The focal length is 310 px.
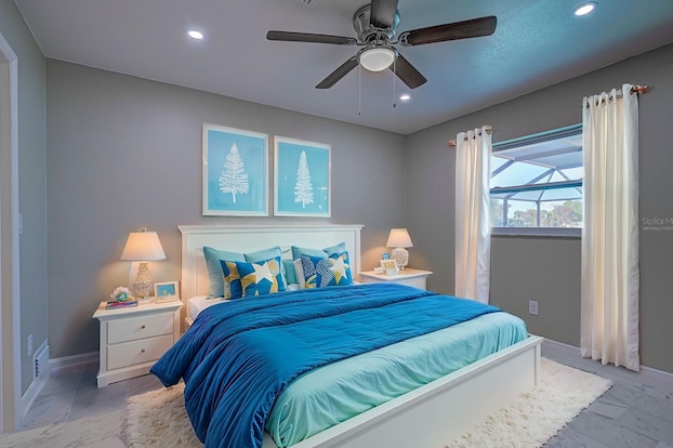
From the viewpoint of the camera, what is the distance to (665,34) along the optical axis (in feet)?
7.31

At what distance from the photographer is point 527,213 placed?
336 cm

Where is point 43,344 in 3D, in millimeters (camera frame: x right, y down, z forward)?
(-2251, 927, 2397)

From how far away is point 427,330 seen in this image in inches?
71.9

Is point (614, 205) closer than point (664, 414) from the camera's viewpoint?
No

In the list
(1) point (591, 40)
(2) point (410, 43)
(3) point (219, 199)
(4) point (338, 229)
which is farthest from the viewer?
(4) point (338, 229)

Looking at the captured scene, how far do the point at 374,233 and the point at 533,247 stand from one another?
190cm

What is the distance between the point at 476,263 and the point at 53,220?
4089 millimetres

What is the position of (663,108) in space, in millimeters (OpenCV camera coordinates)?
(2494, -879, 2391)

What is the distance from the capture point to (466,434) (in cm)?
174

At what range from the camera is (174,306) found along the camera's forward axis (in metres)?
2.59

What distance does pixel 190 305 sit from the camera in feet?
9.03

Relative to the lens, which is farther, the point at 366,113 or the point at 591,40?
the point at 366,113

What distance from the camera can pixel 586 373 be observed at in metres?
2.50

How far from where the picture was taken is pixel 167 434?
1.75 meters

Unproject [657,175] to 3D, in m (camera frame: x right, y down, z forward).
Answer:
(2.48, -0.37, 2.43)

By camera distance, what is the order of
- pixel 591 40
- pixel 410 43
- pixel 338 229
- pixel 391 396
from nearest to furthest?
pixel 391 396 < pixel 410 43 < pixel 591 40 < pixel 338 229

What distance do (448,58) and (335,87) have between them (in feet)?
3.45

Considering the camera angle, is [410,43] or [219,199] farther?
[219,199]

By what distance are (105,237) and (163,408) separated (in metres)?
1.56

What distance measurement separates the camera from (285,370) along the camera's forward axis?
4.32ft

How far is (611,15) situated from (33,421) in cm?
441

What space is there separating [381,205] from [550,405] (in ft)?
9.58
